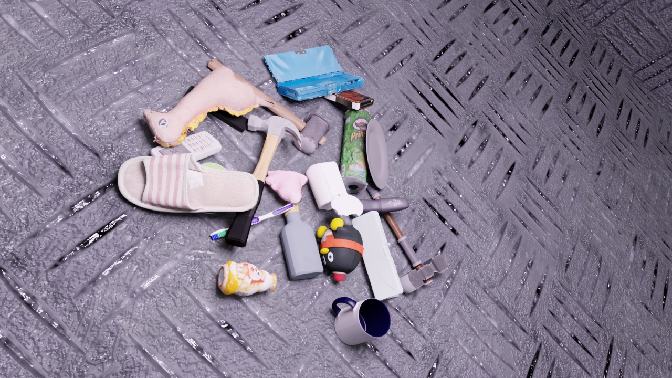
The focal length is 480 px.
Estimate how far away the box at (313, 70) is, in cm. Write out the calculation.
Opposite edges: (278, 92), (363, 78)
Actual size parallel to the image plane ≈ 22.6 cm
Apparent size = √((363 - 278)² + (92 - 78)²) = 86 px
Distance from the camera = focal length · actual size / apparent size = 480 · 22.6 / 86 = 126.1 cm
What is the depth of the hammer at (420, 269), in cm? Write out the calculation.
Opposite edges: (371, 184), (410, 293)
Actual size parallel to the image plane ≈ 28.8 cm
Apparent size = √((410 - 371)² + (293 - 184)²) = 116 px
Distance from the camera = focal length · actual size / apparent size = 480 · 28.8 / 116 = 119.2 cm
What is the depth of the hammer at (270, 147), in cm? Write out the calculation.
Opposite edges: (270, 116), (245, 246)
Actual size parallel to the image plane ≈ 28.1 cm
Apparent size = √((270 - 245)² + (246 - 116)²) = 132 px
Distance from the camera = focal length · actual size / apparent size = 480 · 28.1 / 132 = 102.2 cm
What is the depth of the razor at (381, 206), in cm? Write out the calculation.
Opposite edges: (363, 207), (408, 204)
Actual size parallel to the image plane ≈ 11.0 cm
Apparent size = √((408 - 363)² + (207 - 204)²) = 45 px
Distance from the camera = focal length · actual size / apparent size = 480 · 11.0 / 45 = 117.3 cm
